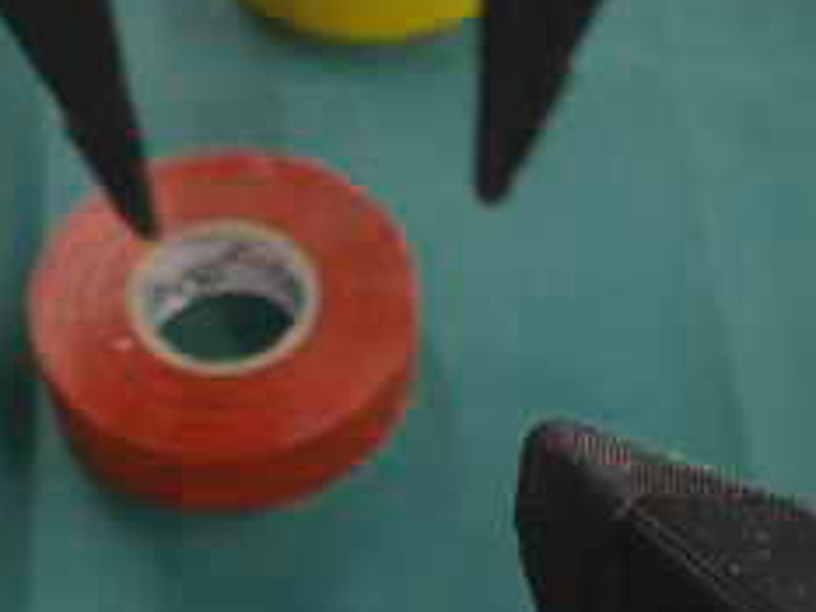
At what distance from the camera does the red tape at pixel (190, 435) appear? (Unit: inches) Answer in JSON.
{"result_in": 16.0}

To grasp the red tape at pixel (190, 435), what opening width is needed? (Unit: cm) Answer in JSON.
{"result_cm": 7.2}

